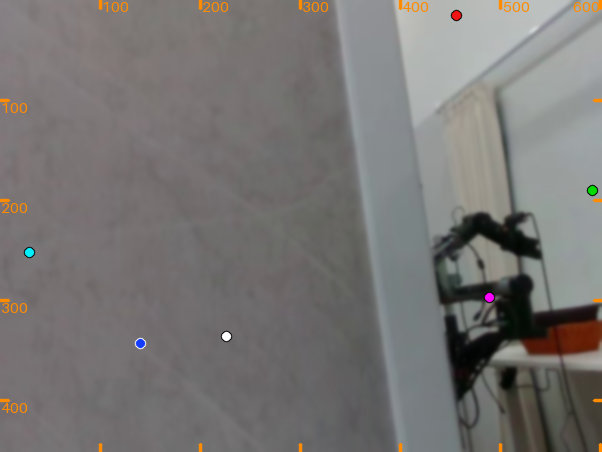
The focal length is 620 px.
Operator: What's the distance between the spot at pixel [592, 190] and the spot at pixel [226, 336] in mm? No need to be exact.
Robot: 2333 mm
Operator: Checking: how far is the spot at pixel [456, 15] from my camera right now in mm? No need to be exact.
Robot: 3334 mm
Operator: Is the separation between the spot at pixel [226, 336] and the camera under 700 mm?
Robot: Yes
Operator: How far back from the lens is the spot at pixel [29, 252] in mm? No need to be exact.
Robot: 511 mm
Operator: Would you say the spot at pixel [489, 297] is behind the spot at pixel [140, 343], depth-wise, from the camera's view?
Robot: Yes
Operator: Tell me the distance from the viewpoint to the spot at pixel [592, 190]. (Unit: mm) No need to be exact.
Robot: 2508 mm
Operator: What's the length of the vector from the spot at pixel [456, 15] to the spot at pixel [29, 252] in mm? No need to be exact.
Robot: 3210 mm
